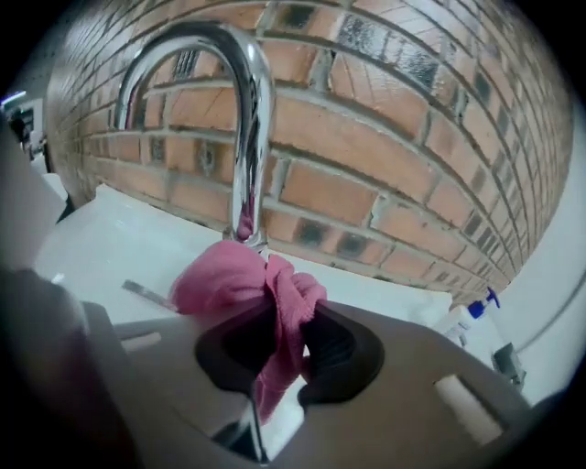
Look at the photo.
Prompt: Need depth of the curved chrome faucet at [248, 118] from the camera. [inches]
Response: 2.4 in or so.

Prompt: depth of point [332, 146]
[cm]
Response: The depth is 12.5 cm.

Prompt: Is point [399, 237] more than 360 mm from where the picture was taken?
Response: No.

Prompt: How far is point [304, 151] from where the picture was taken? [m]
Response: Somewhere near 0.132 m.

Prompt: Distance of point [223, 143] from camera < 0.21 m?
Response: Yes.

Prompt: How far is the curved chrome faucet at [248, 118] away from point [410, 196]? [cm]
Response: That's roughly 18.7 cm.

